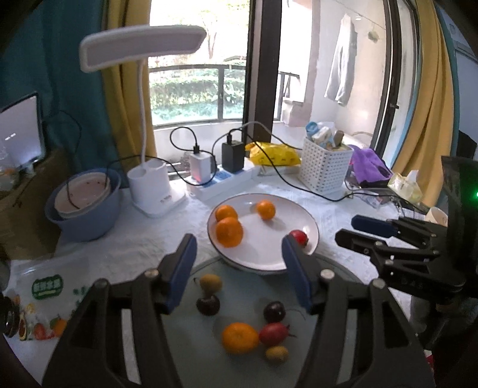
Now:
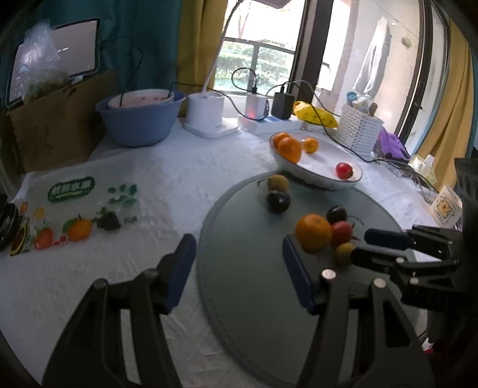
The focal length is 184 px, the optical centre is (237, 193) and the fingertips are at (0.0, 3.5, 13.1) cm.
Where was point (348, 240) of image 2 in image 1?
[280, 342]
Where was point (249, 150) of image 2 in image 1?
[192, 229]
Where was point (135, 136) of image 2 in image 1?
[84, 235]
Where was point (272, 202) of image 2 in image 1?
[200, 309]
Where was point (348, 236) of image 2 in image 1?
[280, 339]
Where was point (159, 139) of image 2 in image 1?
[107, 229]
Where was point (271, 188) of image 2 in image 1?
[203, 288]
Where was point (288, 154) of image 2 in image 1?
[226, 240]
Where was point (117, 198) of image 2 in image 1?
[81, 300]
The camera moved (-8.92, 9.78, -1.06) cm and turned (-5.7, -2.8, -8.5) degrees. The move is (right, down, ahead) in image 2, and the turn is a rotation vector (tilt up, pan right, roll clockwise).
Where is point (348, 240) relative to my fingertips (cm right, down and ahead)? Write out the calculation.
In image 1: (280, 342)
Lens distortion: too large to triangulate
Depth by eye ≈ 16.4 cm
Right of the camera ≈ 11.7 cm
Down from the camera ≈ 5.0 cm
From the fingertips = (right, down, depth) - fingertips = (11.7, 5.0, 16.4) - (0.0, 3.5, 13.1) = (11.7, 1.5, 3.3) cm
Is that point where the fingertips would close? no
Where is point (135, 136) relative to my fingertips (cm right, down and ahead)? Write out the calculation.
In image 1: (84, 235)
Lens distortion: too large to triangulate
Depth by eye ≈ 24.6 cm
Right of the camera ≈ -16.1 cm
Down from the camera ≈ -8.9 cm
From the fingertips = (right, down, depth) - fingertips = (-16.1, -8.9, 24.6) - (0.0, 3.5, 13.1) = (-16.1, -12.4, 11.5) cm
Is that point where the fingertips would close? no
